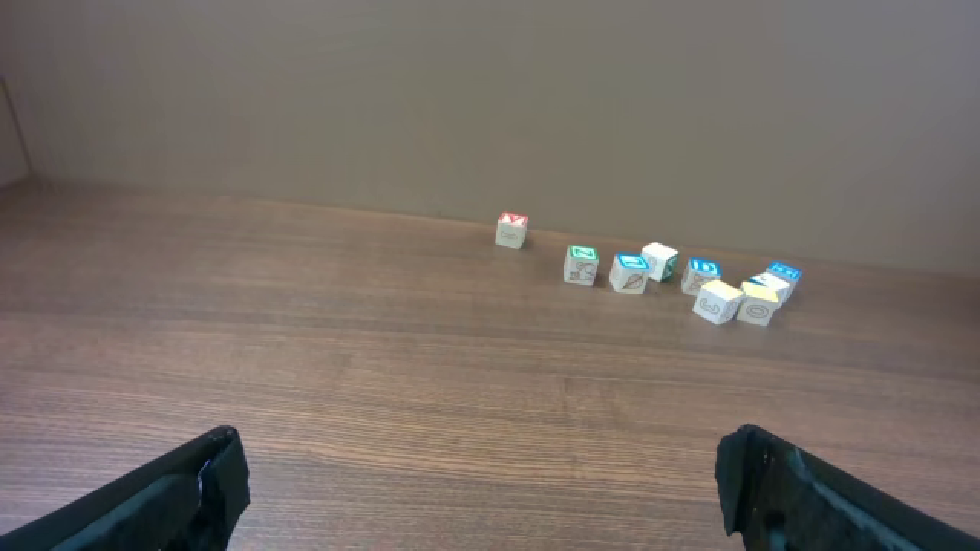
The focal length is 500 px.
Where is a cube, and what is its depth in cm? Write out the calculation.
Position in the image: (579, 254)
Edge pixels: (578, 284), (584, 246)
Size in pixels = sqrt((584 - 578)**2 + (284 - 246)**2) = 38 px
Real size ~ 4.0 cm
Depth = focal length * real size / size in pixels = 500 * 4.0 / 38 = 52.6 cm
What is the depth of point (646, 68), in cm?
54.0
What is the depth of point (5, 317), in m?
0.369
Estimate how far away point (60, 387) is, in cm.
31.6
